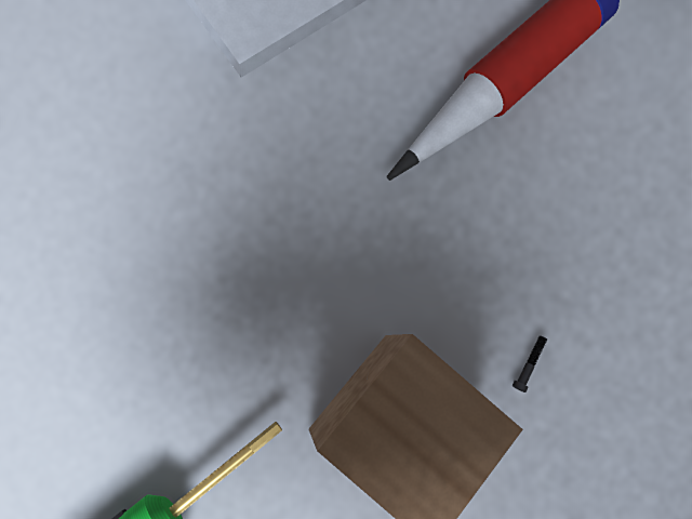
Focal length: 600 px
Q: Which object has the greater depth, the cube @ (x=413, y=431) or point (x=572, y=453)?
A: point (x=572, y=453)
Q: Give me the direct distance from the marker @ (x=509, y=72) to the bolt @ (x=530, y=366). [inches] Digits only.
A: 3.6
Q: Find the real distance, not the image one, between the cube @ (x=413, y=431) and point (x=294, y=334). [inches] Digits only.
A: 2.1
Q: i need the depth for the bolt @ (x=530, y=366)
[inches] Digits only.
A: 7.4
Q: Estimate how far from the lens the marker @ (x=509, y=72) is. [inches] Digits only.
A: 7.3
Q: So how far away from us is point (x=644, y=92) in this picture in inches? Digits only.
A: 8.3
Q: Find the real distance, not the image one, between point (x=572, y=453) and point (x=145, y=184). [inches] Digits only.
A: 6.2
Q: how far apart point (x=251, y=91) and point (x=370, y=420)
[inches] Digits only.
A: 4.3
